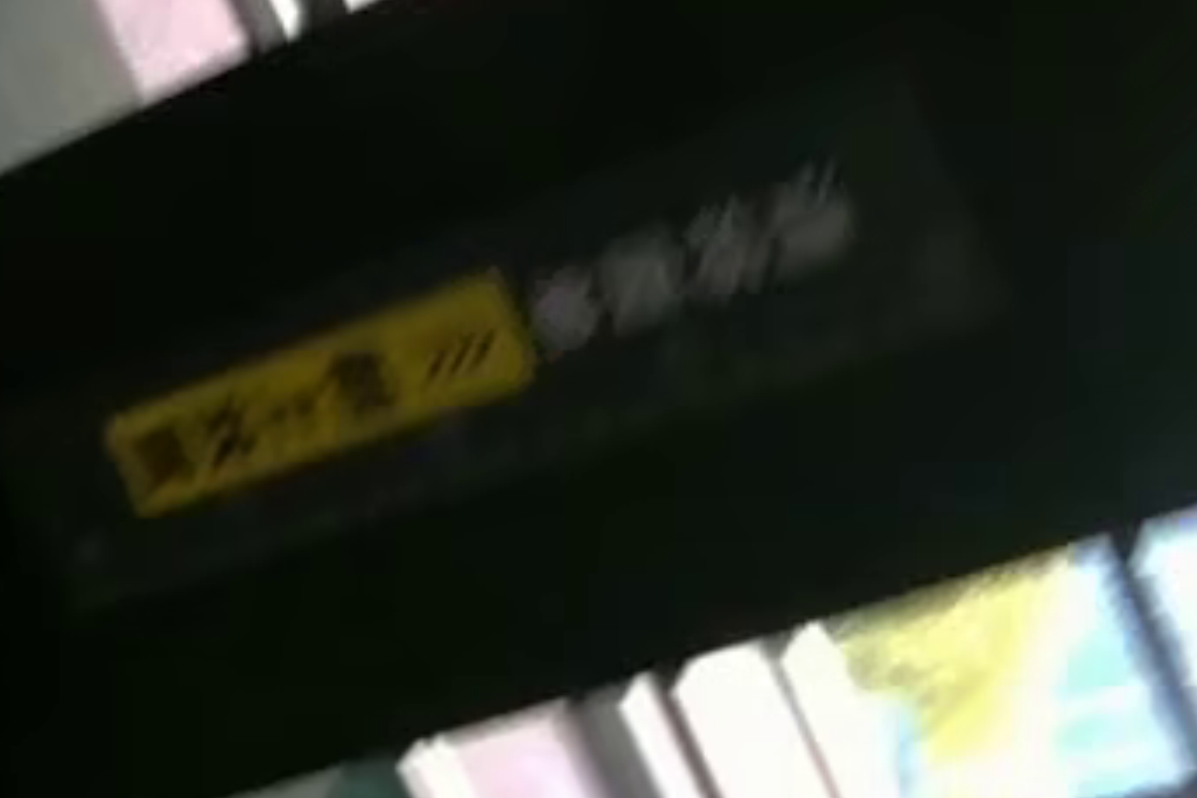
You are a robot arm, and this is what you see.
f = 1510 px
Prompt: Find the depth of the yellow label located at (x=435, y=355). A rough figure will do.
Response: About 31 cm.

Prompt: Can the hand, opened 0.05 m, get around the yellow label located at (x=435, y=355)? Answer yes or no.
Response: Yes.

